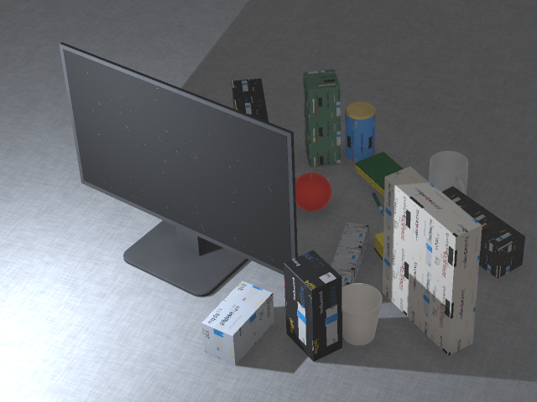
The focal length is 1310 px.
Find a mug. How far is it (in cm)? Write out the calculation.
Position in the image: (449, 171)
Endpoints: (430, 170), (467, 173)
Apparent span = √((467 − 430)² + (173 − 170)²) = 37 px
Physical span ≈ 7.7 cm
Depth = focal length × physical span ÷ apparent span = 1310 × 7.7 ÷ 37 = 272.6 cm
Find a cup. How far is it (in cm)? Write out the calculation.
Position in the image: (360, 312)
Endpoints: (362, 283), (362, 344)
Apparent span = 344 − 283 = 61 px
Physical span ≈ 11.3 cm
Depth = focal length × physical span ÷ apparent span = 1310 × 11.3 ÷ 61 = 242.7 cm
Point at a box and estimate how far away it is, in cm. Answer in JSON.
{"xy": [430, 259], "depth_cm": 231.6}
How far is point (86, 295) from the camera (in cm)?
255.8
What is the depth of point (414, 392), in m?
2.322
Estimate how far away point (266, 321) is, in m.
2.445
